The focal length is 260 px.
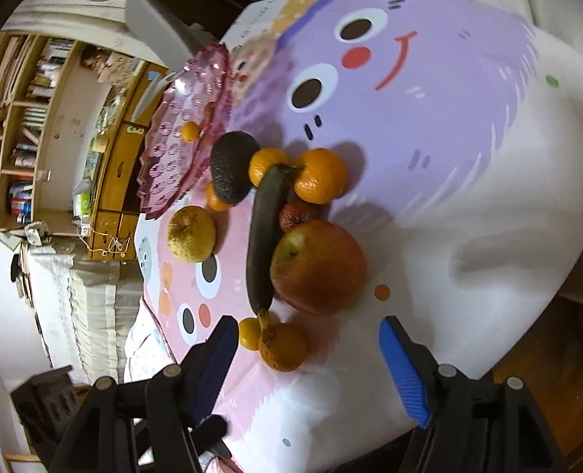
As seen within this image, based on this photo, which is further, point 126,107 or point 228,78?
point 126,107

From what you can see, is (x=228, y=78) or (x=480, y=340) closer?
(x=480, y=340)

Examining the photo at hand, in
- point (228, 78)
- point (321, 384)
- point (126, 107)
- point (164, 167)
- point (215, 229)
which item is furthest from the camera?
point (126, 107)

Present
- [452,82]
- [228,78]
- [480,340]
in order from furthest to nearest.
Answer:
[228,78], [452,82], [480,340]

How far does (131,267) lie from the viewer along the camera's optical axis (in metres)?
1.459

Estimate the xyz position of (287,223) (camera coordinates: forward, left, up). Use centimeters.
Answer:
(20.4, 0.4, 1.1)

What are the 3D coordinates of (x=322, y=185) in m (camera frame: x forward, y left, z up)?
(0.184, -0.022, 0.037)

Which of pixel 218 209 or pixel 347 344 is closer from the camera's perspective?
pixel 347 344

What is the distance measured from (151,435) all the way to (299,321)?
187 millimetres

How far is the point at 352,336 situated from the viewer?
188mm

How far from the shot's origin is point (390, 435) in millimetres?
152

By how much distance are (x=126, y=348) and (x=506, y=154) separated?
1410mm

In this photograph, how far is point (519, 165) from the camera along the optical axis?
114 millimetres

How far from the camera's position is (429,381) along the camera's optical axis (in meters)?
0.064

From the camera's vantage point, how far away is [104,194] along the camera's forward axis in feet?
3.544

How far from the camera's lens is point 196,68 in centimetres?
33.3

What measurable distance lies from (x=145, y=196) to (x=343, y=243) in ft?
1.155

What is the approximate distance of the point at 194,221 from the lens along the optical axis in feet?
0.940

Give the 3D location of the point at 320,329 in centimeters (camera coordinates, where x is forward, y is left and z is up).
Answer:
(20.8, -2.5, -8.0)

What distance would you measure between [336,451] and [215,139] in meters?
0.353

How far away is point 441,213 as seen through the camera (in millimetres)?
152

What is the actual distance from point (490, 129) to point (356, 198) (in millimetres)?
121

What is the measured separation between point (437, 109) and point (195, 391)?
22.4 cm
